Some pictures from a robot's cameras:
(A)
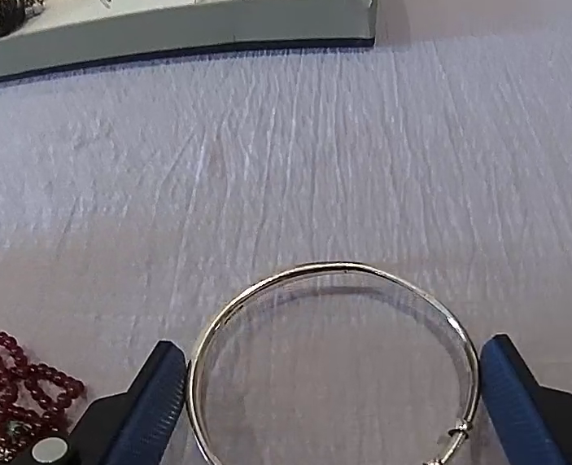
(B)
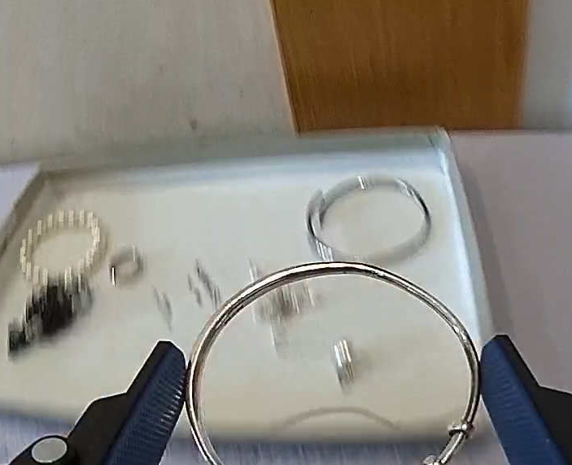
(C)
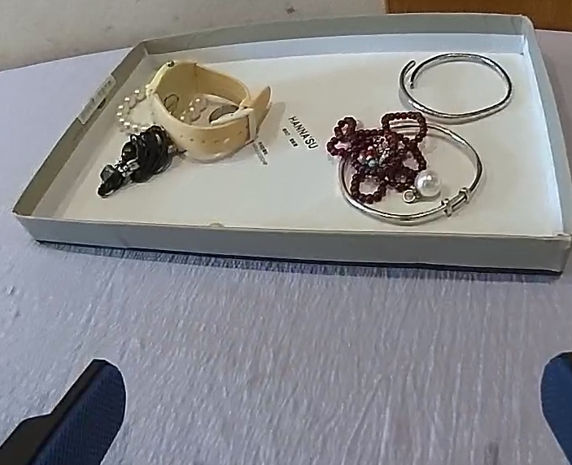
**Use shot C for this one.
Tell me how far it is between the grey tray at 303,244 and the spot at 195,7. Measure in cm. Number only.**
29.9

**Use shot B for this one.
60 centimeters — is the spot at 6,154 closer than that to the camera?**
Yes.

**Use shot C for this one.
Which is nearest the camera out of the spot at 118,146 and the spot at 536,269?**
spot at 536,269

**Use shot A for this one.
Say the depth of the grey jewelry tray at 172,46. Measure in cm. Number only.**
22.3

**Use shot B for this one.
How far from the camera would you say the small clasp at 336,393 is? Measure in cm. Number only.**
21.5

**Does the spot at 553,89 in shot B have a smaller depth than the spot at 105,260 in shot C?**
No.

